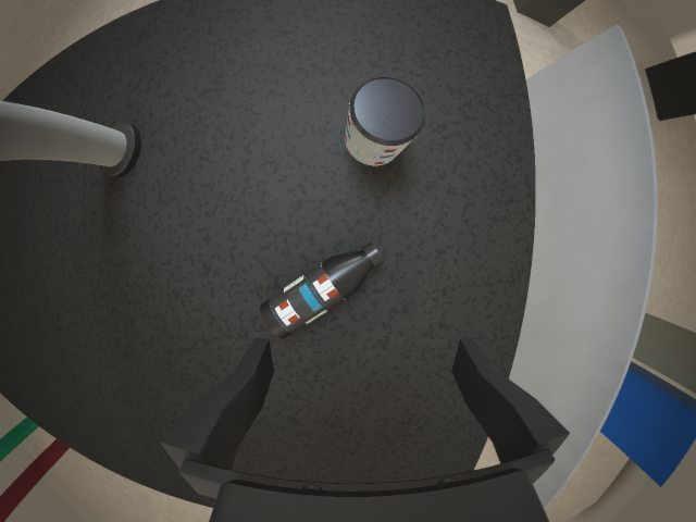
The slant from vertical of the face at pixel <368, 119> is 90°.
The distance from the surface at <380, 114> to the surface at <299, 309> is 22.5 centimetres.
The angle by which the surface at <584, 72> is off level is 90°.
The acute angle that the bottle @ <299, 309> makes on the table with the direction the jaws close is 35°.
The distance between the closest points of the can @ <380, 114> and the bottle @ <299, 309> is 9.7 centimetres.
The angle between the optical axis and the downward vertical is 9°.
